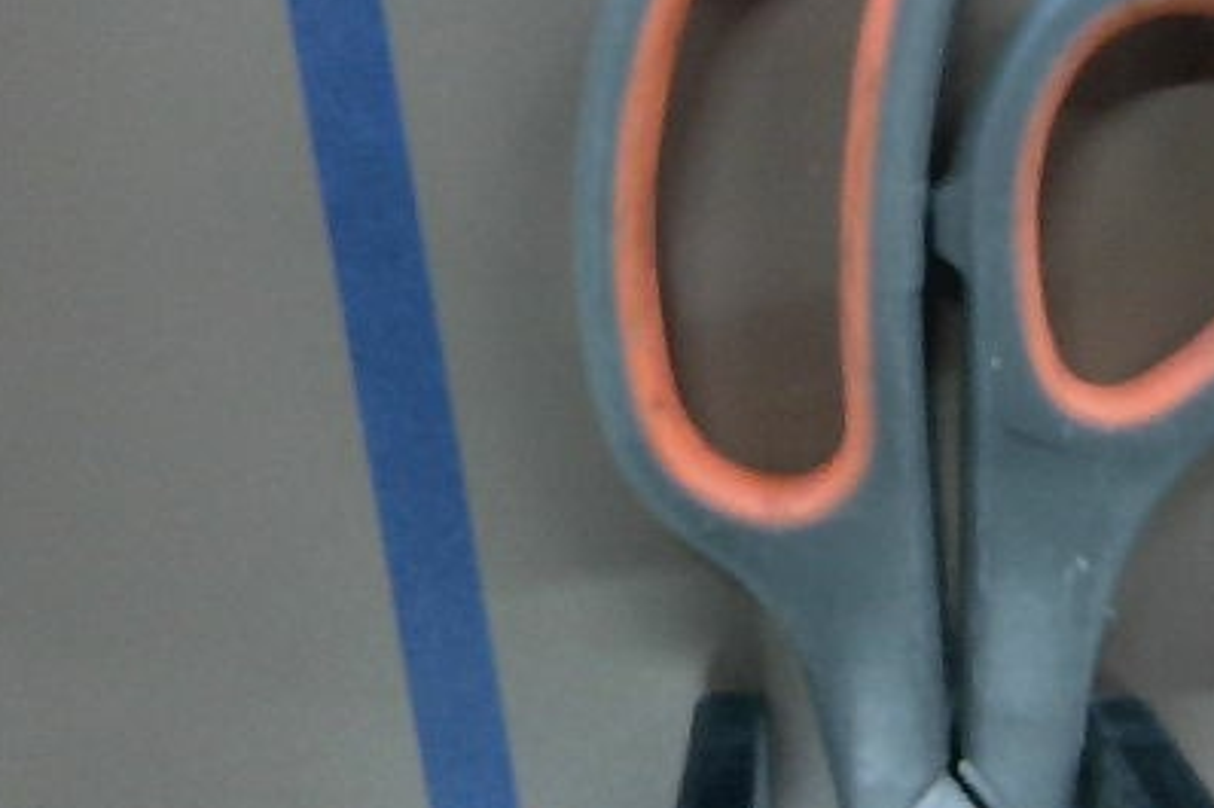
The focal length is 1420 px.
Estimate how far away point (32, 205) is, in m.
0.151
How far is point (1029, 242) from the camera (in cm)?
13.7
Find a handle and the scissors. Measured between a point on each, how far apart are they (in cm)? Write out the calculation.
Handle: at (831, 544), depth ≈ 13.9 cm
Scissors: at (953, 769), depth ≈ 14.6 cm
Gap in the image plane ≈ 2.7 cm
Depth gap = 14.6 - 13.9 = 0.7 cm
Straight-line distance = sqrt(gap in the image plane^2 + depth gap^2) = sqrt(2.7^2 + 0.7^2) = 2.8 cm
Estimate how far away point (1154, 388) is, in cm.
13.7
